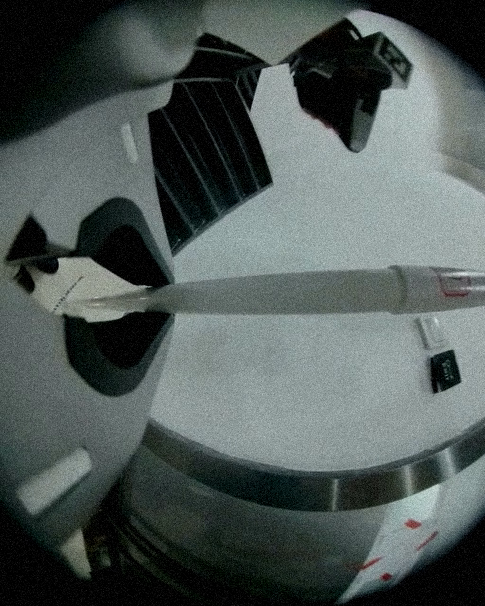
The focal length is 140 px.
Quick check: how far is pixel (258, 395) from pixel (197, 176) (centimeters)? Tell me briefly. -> Around 133.5 centimetres.
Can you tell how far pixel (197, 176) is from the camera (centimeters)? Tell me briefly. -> Looks like 82.5 centimetres.
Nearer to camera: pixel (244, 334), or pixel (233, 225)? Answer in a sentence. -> It looks like pixel (244, 334) is nearer.
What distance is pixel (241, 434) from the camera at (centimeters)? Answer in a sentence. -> It's 24.2 centimetres away.
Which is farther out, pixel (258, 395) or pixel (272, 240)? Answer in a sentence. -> I'd go with pixel (272, 240).
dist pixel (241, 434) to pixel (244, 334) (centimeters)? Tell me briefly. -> About 23.9 centimetres.
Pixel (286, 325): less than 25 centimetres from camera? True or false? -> false
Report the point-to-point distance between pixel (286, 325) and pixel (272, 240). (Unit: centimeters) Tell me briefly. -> Somewhere around 42.0 centimetres.
